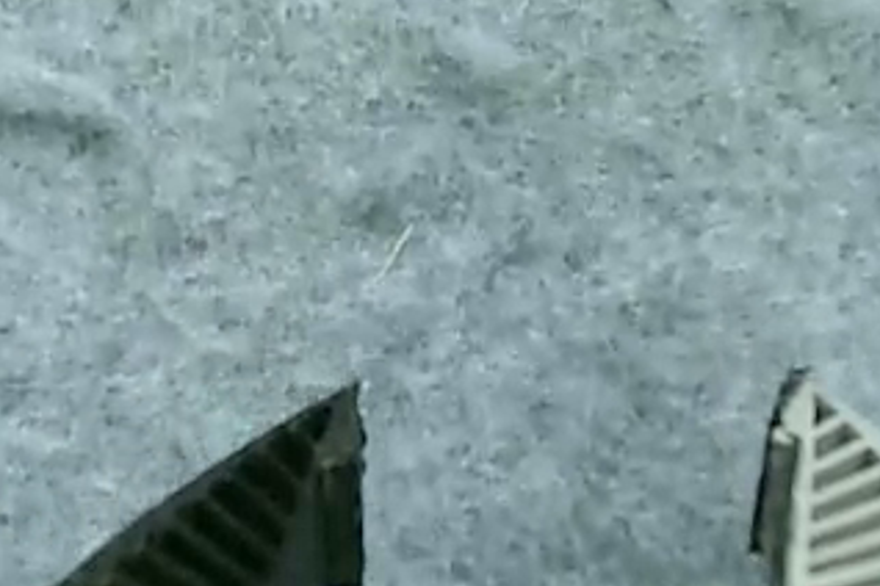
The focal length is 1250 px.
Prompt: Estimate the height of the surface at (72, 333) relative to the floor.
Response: 0.0 centimetres

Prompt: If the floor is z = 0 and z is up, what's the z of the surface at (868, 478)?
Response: 2.2 centimetres

